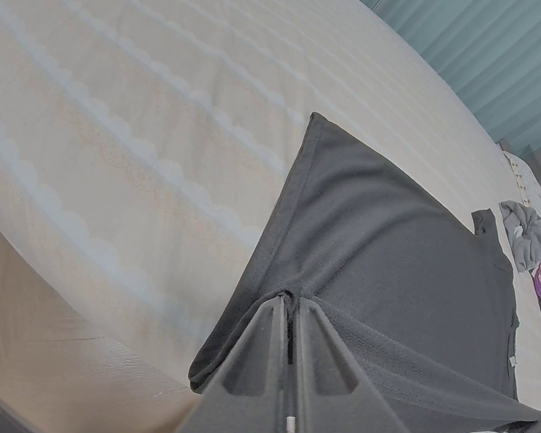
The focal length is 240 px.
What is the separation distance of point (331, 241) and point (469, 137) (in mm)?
879

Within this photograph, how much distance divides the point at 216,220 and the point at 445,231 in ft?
1.103

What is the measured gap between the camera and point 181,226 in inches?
6.63

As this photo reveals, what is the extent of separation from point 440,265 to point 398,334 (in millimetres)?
142

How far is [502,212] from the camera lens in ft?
1.739

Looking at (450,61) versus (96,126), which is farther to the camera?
(450,61)

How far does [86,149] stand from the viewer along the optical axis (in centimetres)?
15.1

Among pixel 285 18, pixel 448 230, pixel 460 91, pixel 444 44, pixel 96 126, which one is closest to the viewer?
pixel 96 126

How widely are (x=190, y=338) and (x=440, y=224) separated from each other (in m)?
0.358

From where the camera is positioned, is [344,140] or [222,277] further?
[344,140]

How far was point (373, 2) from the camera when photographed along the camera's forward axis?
98.0 cm

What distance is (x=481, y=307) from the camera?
0.282m

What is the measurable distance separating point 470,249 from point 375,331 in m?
0.293

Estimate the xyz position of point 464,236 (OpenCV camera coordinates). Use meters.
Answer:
(0.336, 0.045, 0.337)

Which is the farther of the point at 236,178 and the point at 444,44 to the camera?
the point at 444,44

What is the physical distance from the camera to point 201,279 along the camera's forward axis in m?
0.164

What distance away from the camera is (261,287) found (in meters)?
0.175

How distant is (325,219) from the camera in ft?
0.727

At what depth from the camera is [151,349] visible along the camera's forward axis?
147 millimetres

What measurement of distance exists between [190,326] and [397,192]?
278mm

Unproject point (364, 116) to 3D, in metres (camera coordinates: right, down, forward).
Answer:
(0.147, -0.155, 0.333)

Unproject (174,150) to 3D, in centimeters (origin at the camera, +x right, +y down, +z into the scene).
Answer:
(-7.9, -5.2, 18.2)

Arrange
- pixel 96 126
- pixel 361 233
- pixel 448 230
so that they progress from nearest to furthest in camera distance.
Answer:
pixel 96 126
pixel 361 233
pixel 448 230
